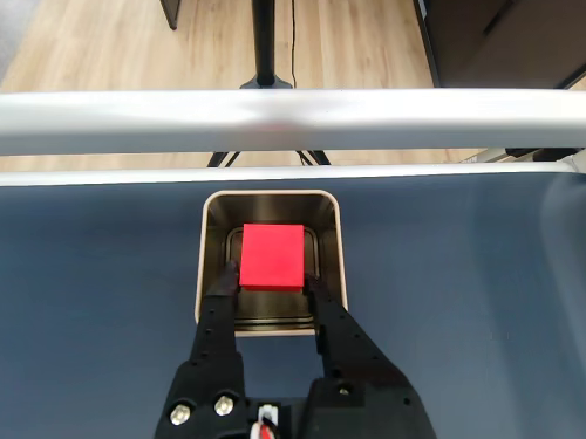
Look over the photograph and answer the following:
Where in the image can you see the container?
[215, 281]

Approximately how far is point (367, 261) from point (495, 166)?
0.150m

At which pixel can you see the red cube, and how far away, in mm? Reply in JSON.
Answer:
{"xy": [273, 255], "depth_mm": 151}

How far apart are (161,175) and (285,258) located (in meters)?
0.150

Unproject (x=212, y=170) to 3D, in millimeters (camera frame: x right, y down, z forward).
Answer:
(-70, -42, 245)

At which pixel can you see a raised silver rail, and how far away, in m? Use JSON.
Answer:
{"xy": [291, 119], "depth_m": 0.166}

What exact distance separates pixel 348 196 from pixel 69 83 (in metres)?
1.355

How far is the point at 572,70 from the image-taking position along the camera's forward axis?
26.83 inches

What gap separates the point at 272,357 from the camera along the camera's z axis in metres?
0.213

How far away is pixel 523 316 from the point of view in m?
0.236

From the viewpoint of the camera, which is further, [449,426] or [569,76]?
[569,76]

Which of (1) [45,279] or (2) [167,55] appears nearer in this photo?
(1) [45,279]

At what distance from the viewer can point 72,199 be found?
0.742 ft

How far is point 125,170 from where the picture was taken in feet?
0.781

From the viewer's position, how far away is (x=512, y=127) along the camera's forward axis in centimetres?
18.3

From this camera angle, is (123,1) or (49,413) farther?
(123,1)

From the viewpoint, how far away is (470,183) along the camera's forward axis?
0.259 meters

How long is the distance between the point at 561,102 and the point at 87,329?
35.5 cm

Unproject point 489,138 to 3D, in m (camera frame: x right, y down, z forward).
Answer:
(0.130, -0.054, 0.194)

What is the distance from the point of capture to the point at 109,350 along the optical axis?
204 mm
